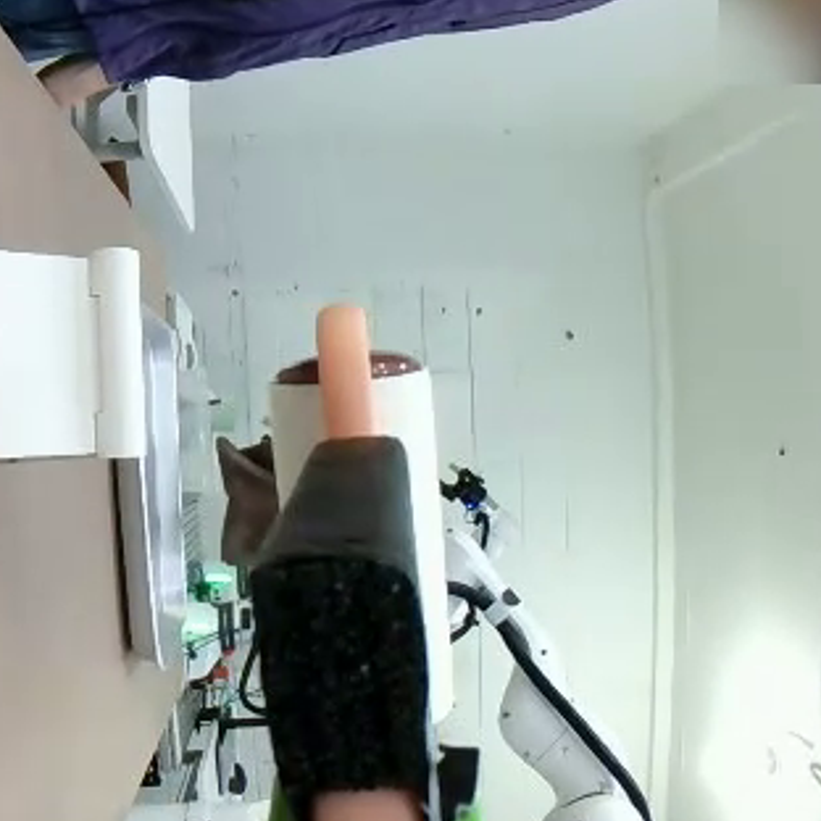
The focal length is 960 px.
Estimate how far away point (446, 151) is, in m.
4.12
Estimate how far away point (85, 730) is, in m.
0.70
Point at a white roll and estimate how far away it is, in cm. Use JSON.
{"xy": [114, 267], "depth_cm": 46.6}
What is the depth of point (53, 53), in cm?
70.0
